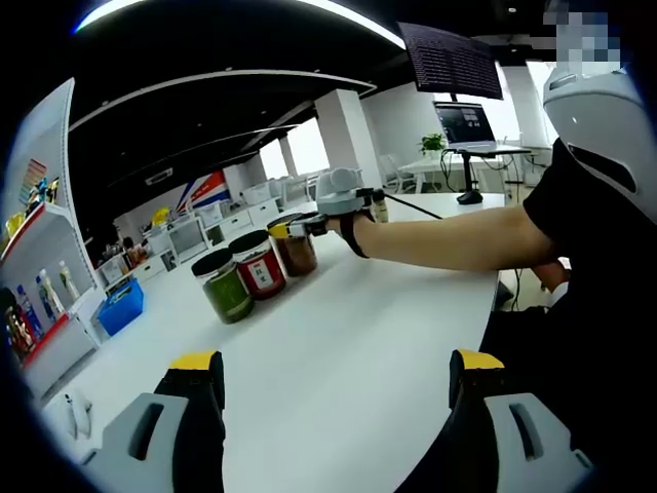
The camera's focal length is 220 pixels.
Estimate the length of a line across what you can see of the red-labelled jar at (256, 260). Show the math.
Physical size: about 13.1 cm
Edge pixels: (246, 235), (272, 296)
Size in pixels = sqrt((272 - 246)^2 + (296 - 235)^2) = 66 px
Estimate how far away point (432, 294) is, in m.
0.300
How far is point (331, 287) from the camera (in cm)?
39.7
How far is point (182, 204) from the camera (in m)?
5.913
